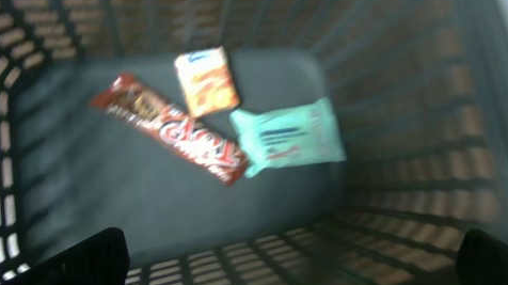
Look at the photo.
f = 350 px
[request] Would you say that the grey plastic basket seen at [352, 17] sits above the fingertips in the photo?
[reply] Yes.
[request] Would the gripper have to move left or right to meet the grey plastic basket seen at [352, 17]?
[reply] Right.
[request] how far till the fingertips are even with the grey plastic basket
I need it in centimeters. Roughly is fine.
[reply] ~32 cm.
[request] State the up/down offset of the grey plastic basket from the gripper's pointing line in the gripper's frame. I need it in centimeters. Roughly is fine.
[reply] Up: 1 cm.
